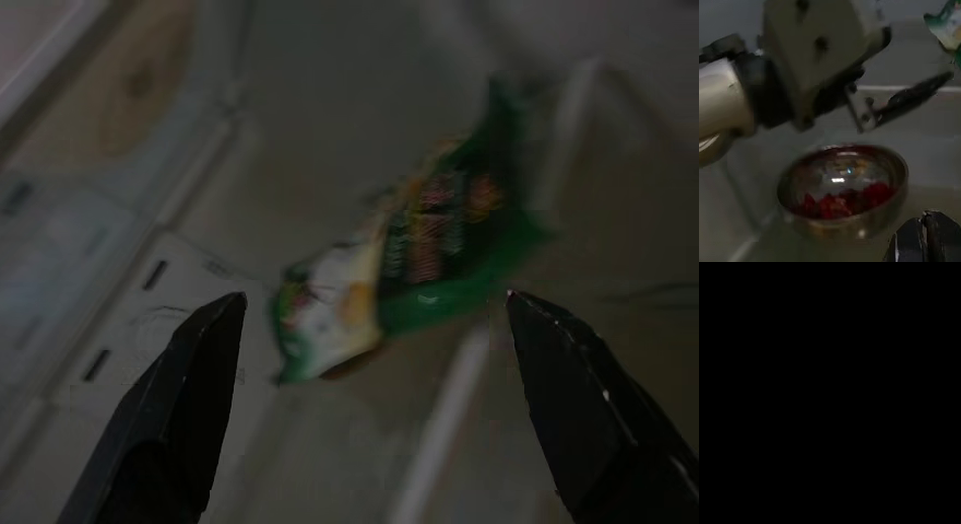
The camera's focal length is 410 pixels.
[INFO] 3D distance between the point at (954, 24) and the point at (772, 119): 8.3 inches
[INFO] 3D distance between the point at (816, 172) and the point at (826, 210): 2.3 inches
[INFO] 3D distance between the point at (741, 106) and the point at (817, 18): 2.9 inches
